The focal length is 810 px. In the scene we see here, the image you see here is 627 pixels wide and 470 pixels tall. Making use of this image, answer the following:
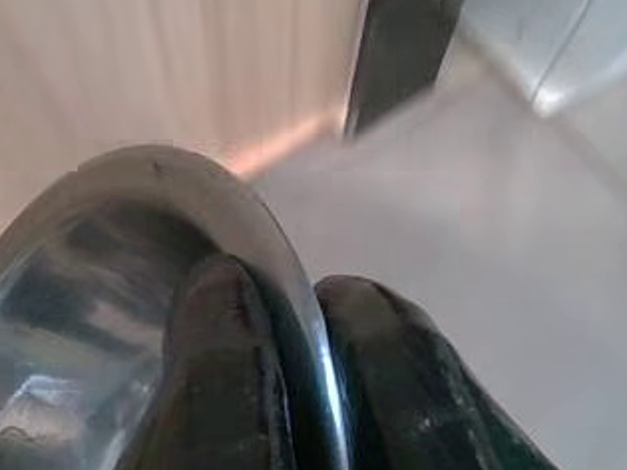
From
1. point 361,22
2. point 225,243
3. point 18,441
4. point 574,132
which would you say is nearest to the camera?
point 225,243

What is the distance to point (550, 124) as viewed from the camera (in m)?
0.79

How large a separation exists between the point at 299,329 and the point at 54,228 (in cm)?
8.1

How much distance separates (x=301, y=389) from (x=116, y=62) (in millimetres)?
421

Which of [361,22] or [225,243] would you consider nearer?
[225,243]

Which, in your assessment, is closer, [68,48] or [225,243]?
[225,243]

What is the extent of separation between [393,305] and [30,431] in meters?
0.11

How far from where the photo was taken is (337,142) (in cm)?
75.8

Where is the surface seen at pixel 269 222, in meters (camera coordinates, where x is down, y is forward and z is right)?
(-0.001, 0.099, -0.006)

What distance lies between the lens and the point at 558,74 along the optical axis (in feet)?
2.44

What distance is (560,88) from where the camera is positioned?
0.76 metres

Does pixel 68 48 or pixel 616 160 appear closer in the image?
pixel 68 48

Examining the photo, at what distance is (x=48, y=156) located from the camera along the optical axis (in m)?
0.49

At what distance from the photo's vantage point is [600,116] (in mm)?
803

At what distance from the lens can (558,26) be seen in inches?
27.82

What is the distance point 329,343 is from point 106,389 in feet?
0.32

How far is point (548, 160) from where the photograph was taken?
0.78 metres

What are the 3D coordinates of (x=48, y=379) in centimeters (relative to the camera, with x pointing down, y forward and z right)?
(3.1, 16.2, -5.6)

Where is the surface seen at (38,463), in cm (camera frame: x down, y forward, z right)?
(4.9, 16.4, -5.9)

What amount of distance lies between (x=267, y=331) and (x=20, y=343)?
10.0cm

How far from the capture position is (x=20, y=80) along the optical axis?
16.49 inches

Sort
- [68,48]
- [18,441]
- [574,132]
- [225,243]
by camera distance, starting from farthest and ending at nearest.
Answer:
1. [574,132]
2. [68,48]
3. [18,441]
4. [225,243]
